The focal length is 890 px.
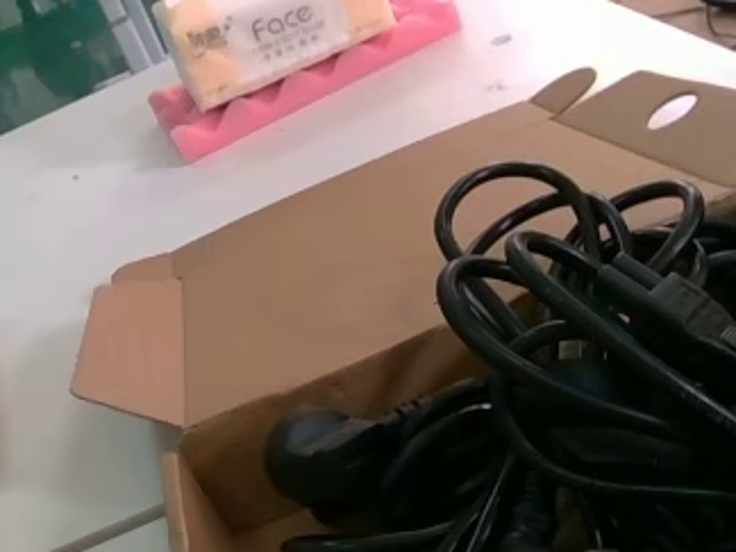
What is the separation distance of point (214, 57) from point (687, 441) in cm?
46.5

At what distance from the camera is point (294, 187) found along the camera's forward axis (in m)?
0.57

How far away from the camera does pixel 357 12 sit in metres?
0.64

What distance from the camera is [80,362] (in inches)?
14.93

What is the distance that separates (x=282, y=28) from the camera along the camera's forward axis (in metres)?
0.62

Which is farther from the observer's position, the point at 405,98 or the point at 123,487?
the point at 405,98

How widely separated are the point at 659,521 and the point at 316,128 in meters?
0.42

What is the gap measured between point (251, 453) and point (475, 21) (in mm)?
447

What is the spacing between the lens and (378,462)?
1.024ft

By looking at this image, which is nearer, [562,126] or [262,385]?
[262,385]

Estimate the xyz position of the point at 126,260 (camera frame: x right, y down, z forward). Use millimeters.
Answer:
(-157, -10, 565)

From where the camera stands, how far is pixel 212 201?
58.9cm

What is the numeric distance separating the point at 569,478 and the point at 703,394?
0.05 metres

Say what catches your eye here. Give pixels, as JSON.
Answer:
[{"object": "cord", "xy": [598, 412]}]

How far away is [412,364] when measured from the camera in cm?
35.1

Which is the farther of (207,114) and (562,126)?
(207,114)

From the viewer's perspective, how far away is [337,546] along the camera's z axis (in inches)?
11.68

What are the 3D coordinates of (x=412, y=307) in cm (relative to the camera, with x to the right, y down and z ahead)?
(1.7, 1.2, 37.0)
